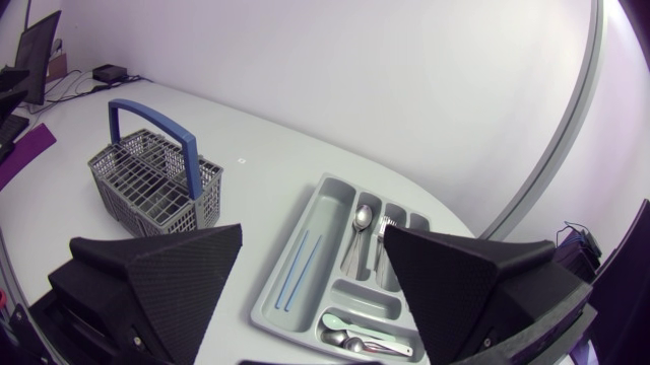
Query: Give an estimate of the distance between pixel (182, 215) and pixel (462, 101). In centimetres, please. Round it. Format: JSON
Result: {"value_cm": 78}
Query: Pixel (290, 33) vs pixel (182, 215): is the first one farther from the camera? Format: JSON
Result: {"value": true}
Query: Pixel (335, 51) is how far from the camera? In centimetres, please. Round it. Format: JSON
Result: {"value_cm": 63}
Query: Can you see whether pixel (393, 319) or pixel (514, 151) is farther from the camera? Format: JSON
Result: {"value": "pixel (514, 151)"}
